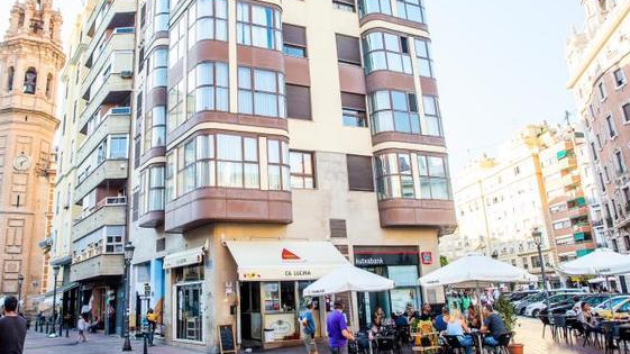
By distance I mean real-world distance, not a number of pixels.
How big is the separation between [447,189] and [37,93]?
56.8 m

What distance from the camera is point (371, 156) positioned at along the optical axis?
25741mm

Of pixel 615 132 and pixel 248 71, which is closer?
pixel 248 71

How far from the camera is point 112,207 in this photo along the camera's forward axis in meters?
31.3

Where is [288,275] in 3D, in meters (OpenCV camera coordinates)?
(-1.05, 3.71, 19.90)

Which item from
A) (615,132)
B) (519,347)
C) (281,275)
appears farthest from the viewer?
(615,132)

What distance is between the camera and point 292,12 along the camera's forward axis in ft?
85.5

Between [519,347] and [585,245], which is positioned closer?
[519,347]

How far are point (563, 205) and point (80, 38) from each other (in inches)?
2472

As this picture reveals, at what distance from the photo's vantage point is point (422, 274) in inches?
989

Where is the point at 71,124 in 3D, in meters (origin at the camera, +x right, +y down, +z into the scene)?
(-21.88, -4.74, 45.77)

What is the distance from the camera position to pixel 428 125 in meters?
26.6

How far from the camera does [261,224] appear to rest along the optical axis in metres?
21.8

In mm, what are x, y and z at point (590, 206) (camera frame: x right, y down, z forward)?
(34238, 3566, 67692)

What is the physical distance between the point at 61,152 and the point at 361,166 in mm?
35097

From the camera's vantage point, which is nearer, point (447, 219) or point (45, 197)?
point (447, 219)

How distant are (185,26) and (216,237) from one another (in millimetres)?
9884

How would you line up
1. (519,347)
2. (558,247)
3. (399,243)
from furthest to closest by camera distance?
1. (558,247)
2. (399,243)
3. (519,347)

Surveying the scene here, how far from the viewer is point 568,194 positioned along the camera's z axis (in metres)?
71.6

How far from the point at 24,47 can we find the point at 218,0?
52.7 m

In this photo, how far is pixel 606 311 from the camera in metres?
20.5

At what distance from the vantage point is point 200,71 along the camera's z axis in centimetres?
2175

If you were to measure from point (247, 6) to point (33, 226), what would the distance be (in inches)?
1923
